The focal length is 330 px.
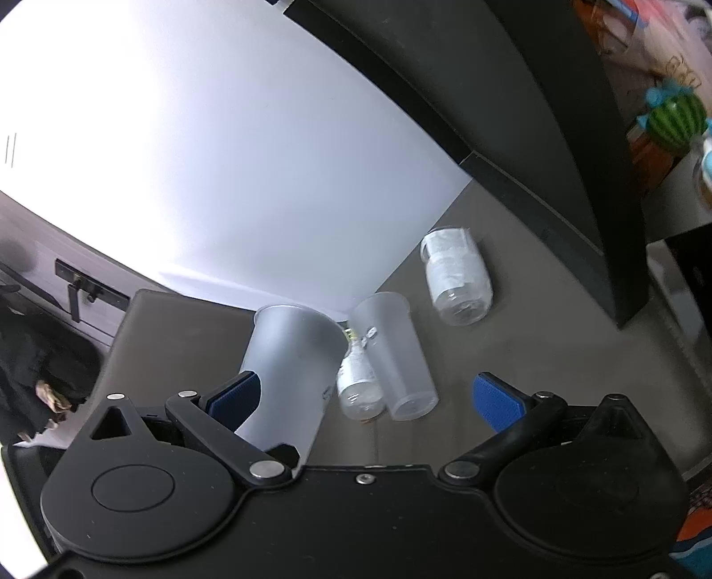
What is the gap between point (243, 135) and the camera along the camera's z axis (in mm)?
389

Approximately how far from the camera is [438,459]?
312 mm

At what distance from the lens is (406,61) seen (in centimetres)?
27.9

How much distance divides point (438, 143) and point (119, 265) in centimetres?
59.2

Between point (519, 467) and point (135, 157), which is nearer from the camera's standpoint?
point (519, 467)

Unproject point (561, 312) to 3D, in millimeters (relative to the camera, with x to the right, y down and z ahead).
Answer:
(173, 12, 259)

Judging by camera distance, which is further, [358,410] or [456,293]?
[358,410]

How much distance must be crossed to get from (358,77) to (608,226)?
35.4cm

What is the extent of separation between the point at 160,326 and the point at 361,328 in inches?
12.72

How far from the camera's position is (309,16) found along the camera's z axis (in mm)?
281

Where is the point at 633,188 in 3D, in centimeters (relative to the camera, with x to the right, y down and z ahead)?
(12.9, -5.3, 11.5)

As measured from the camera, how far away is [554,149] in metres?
0.175

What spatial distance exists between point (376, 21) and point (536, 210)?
24.7 cm

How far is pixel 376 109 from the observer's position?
0.385 metres

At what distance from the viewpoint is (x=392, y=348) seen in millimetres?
367

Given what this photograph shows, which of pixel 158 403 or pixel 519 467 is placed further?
pixel 158 403

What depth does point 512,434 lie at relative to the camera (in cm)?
6.9

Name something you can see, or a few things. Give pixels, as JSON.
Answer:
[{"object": "held cup", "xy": [289, 365]}]
